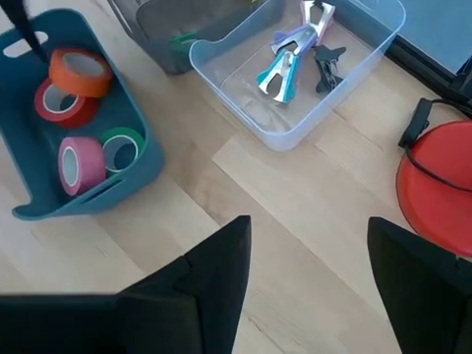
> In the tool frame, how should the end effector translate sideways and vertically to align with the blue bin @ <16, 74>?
31.5 centimeters to the left, 3.8 centimeters up.
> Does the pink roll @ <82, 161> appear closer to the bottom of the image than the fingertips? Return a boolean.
False.
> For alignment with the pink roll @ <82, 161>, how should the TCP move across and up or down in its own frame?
21.7 centimeters to the left, 4.5 centimeters down.
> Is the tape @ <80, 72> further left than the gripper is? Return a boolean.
True
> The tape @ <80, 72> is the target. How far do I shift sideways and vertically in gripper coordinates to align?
24.2 centimeters to the left, 4.0 centimeters up.
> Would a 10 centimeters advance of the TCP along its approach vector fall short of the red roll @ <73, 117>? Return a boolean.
True
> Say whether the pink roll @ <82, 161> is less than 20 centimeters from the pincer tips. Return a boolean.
False
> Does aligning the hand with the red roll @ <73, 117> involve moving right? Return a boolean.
False
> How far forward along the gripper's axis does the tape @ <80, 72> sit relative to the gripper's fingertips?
28.3 centimeters.
